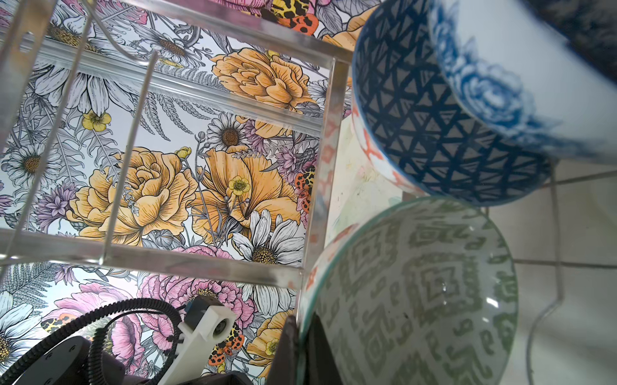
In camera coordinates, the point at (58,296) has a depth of 61 cm.
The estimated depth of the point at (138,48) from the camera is 50 cm.
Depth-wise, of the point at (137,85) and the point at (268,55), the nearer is the point at (268,55).
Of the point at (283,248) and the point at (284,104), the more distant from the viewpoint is the point at (283,248).
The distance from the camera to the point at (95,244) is 11 cm.
